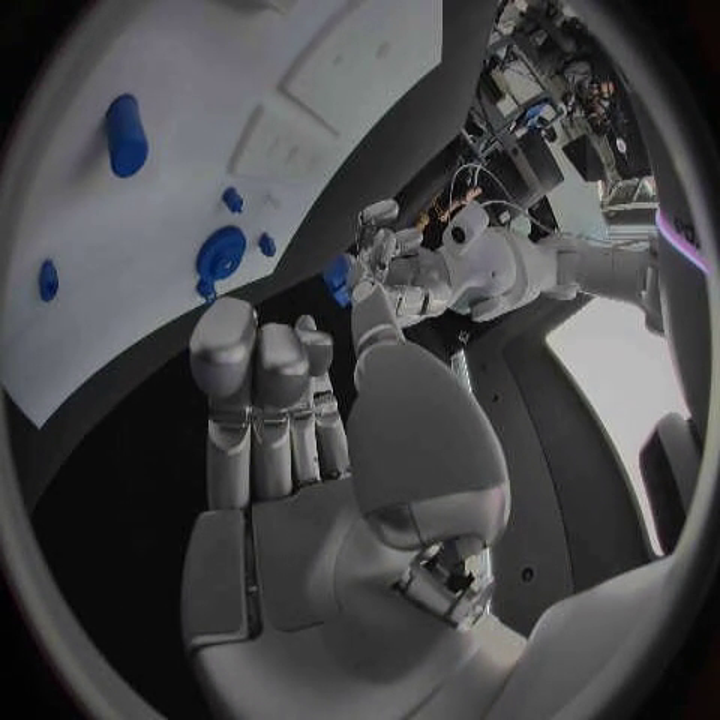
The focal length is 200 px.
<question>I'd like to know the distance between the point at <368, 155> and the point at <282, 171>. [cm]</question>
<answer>17.7</answer>
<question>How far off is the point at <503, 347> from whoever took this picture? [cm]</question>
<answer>209.2</answer>
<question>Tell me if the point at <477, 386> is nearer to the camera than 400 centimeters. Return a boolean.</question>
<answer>True</answer>
